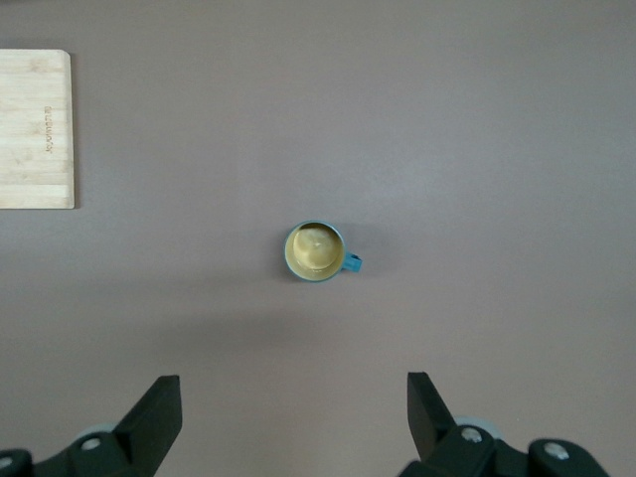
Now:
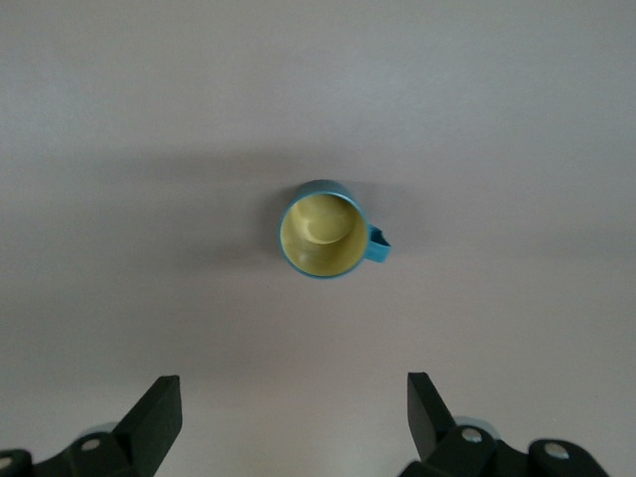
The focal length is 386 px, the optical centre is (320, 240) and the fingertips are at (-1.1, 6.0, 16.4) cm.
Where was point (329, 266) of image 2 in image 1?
[319, 271]
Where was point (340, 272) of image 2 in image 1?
[326, 278]
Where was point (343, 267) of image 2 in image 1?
[329, 275]
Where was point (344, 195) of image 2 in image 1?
[330, 225]
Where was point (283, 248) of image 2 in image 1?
[286, 256]
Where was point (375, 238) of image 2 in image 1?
[352, 257]
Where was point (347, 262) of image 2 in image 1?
[332, 271]
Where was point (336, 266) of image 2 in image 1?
[324, 271]
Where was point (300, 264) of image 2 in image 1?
[299, 272]
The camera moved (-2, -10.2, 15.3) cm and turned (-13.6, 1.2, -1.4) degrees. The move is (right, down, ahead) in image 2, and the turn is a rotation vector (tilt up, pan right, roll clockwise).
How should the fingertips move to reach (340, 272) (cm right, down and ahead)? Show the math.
Same point in image 1: (326, 278)
Lens distortion: small
Without the rotation = (326, 278) rotated by (13.6, -1.2, 1.4) degrees = (318, 186)
Parallax in y = 186 - 272 = -86 px
Pixels from centre = 186 - 240 = -54 px
Depth = (focal length * move down - pixels from centre * move ahead) / parallax = (386 * (-10.2) - (-54) * 15.3) / (-86) = (-3937.2 - (-826.2)) / (-86) = -3111 / (-86) = 36.2 cm
Right of the camera = (x - centre x) * depth / focal length = (340 - 320) * 36.2 / 386 = 1.9 cm
Down from the camera = (y - centre y) * depth / focal length = (272 - 240) * 36.2 / 386 = 3.0 cm
From the fingertips = (right, down, depth) - fingertips = (1.9, 3.0, 36.2) - (-1.1, 6.0, 16.4) = (3.0, -3.0, 19.8) cm
Between the fingers? no
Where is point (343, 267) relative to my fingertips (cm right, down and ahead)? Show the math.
Same point in image 1: (329, 275)
Lens distortion: small
Without the rotation = (329, 275) rotated by (13.6, -1.2, 1.4) degrees = (321, 183)
Parallax in y = 183 - 267 = -84 px
Pixels from centre = 183 - 240 = -57 px
Depth = (focal length * move down - pixels from centre * move ahead) / parallax = (386 * (-10.2) - (-57) * 15.3) / (-84) = (-3937.2 - (-872.1)) / (-84) = -3065.1 / (-84) = 36.5 cm
Right of the camera = (x - centre x) * depth / focal length = (343 - 320) * 36.5 / 386 = 2.2 cm
Down from the camera = (y - centre y) * depth / focal length = (267 - 240) * 36.5 / 386 = 2.6 cm
From the fingertips = (right, down, depth) - fingertips = (2.2, 2.6, 36.5) - (-1.1, 6.0, 16.4) = (3.3, -3.4, 20.1) cm
Between the fingers? no
